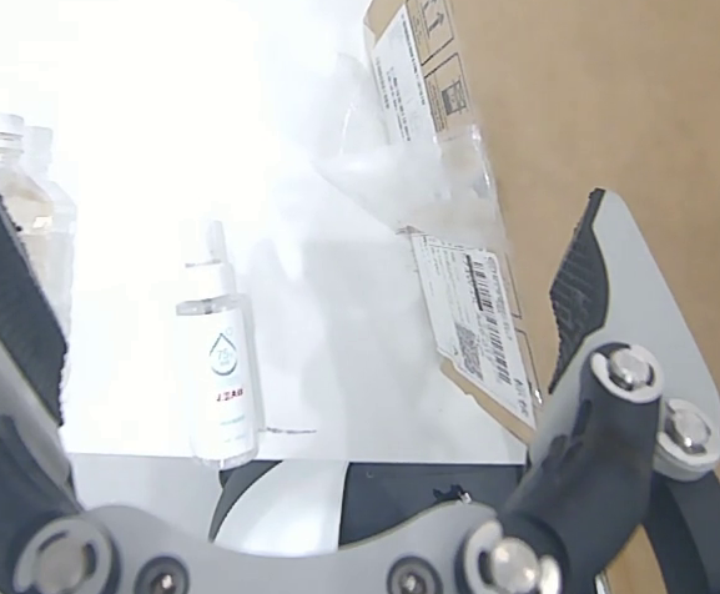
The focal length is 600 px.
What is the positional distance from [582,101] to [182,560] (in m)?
0.18

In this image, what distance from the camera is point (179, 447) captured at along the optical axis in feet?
1.27

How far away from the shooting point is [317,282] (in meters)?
0.39

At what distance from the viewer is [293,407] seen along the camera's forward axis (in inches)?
15.64

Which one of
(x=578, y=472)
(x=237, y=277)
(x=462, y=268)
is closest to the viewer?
(x=578, y=472)

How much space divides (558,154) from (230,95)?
0.22 meters

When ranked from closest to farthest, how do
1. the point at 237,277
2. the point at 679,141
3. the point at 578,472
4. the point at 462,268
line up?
the point at 578,472 → the point at 679,141 → the point at 462,268 → the point at 237,277

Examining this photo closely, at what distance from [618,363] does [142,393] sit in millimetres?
340

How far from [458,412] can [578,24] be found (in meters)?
0.28

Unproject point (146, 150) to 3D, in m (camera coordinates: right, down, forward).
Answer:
(-0.134, -0.090, 0.356)

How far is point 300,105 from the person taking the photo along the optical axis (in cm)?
36.8

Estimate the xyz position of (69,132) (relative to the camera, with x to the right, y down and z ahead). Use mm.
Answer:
(-182, -100, 346)

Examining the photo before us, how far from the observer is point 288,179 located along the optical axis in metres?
0.37

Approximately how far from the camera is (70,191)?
35.2 cm

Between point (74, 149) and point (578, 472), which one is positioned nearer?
point (578, 472)

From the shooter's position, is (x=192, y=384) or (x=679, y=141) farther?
(x=192, y=384)

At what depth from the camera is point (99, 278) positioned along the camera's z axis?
36.4 cm

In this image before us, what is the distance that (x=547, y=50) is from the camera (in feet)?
0.67

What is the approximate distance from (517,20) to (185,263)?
0.23 meters

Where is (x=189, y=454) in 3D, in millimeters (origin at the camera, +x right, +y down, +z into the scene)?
(-107, 98, 391)

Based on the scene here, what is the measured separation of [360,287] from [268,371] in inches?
3.08

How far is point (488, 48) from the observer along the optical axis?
9.10 inches
